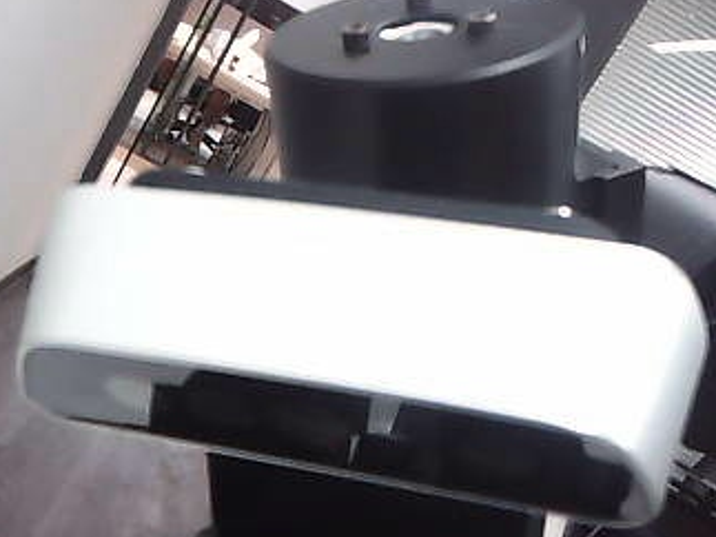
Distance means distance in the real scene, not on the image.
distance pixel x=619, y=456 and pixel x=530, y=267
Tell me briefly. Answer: Close to 22 millimeters.
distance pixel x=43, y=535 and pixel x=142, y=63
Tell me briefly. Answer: Close to 923 millimeters.
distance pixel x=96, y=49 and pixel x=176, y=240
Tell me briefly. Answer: Close to 1687 millimeters.
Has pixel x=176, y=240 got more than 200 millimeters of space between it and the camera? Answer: No
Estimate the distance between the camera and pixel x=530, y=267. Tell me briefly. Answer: Depth: 109 millimeters.
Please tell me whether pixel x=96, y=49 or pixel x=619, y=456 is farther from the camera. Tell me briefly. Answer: Pixel x=96, y=49 is further.
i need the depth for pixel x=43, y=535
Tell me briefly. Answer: The camera is 1737 millimeters from pixel x=43, y=535.
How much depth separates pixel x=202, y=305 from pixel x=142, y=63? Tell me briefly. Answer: Estimated 1868 millimeters.
